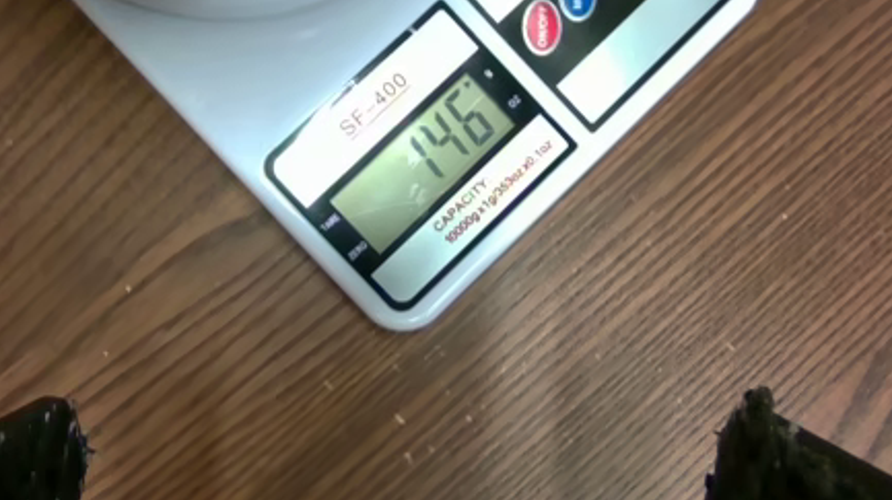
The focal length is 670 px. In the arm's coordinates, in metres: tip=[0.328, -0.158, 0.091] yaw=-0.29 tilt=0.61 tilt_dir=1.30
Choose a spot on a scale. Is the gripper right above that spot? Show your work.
Scale: pixel (410, 68)
Going straight down, the gripper lands at: (409, 371)
Offset right in the picture ~ 0.000 m
Offset up in the picture ~ 0.081 m
Picture right, in the arm's axes = (cos(yaw), sin(yaw)) = (cos(-0.29), sin(-0.29)) = (0.958, -0.286)
Picture up, in the arm's axes = (-sin(yaw), cos(yaw)) = (0.286, 0.958)
Move = offset right * picture right + offset up * picture up = 0.000 * (0.958, -0.286) + 0.081 * (0.286, 0.958) = (0.023, 0.078) m
Target = tip + move = (0.328, -0.158) + (0.023, 0.078) = (0.351, -0.080) m
Length of the move = sqrt(0.023**2 + 0.078**2) = 0.081 m
Lined up (within 0.02 m)? 0.081 >= 0.02, so no
